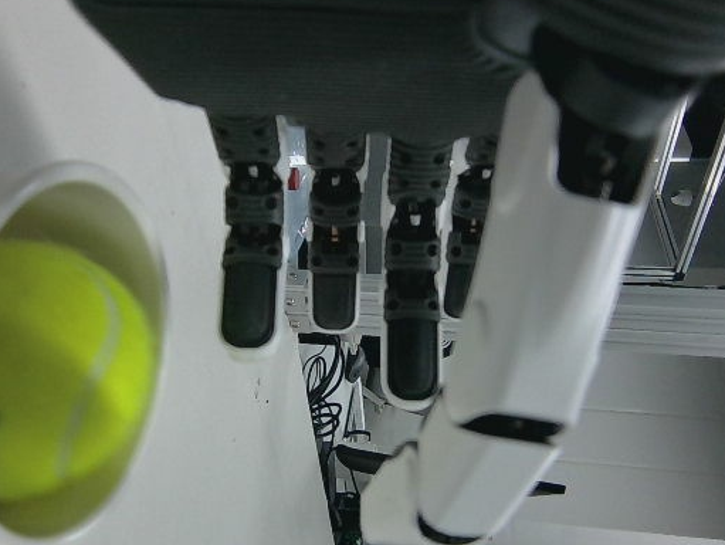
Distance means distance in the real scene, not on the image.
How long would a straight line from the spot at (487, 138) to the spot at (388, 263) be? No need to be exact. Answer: Around 71 mm.
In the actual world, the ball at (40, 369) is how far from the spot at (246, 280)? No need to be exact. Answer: Around 62 mm.
